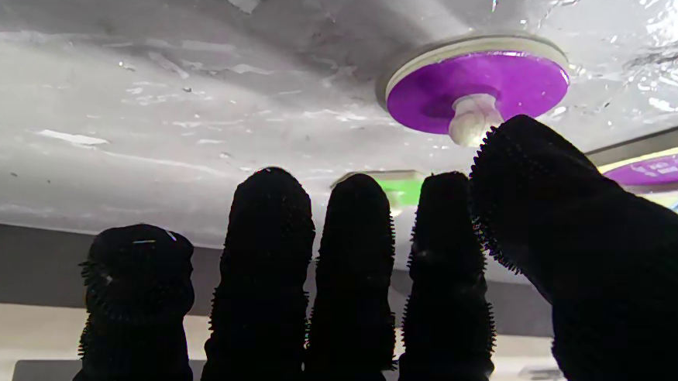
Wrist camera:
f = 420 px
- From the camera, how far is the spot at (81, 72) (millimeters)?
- 103 millimeters.
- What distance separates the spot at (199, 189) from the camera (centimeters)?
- 20 centimeters.
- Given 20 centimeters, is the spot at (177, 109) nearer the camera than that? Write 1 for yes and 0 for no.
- 1
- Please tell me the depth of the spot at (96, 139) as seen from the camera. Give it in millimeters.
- 144 millimeters.
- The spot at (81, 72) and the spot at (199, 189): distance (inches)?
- 4 inches.
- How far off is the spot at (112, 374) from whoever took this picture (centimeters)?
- 8 centimeters.
